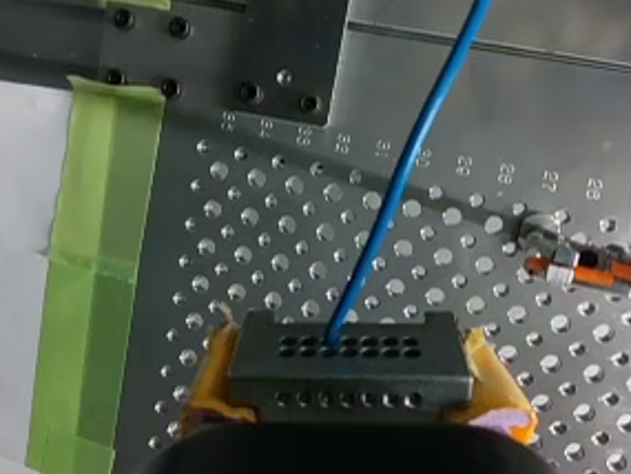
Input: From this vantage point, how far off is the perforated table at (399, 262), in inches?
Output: 12.9
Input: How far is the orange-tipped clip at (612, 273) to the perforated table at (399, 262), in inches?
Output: 6.8
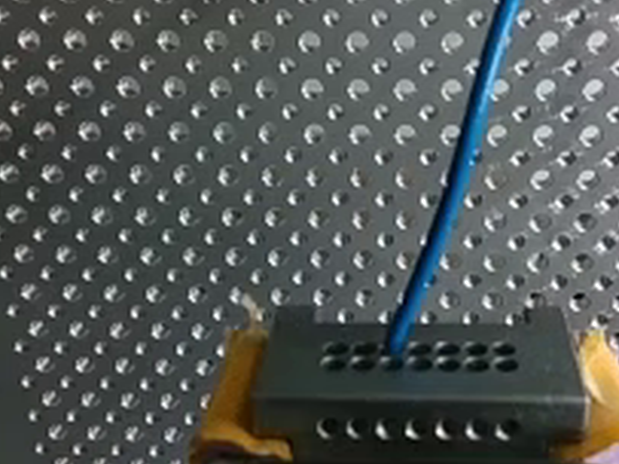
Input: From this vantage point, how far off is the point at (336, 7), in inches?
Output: 15.0
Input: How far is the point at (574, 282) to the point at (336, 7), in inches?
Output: 6.4
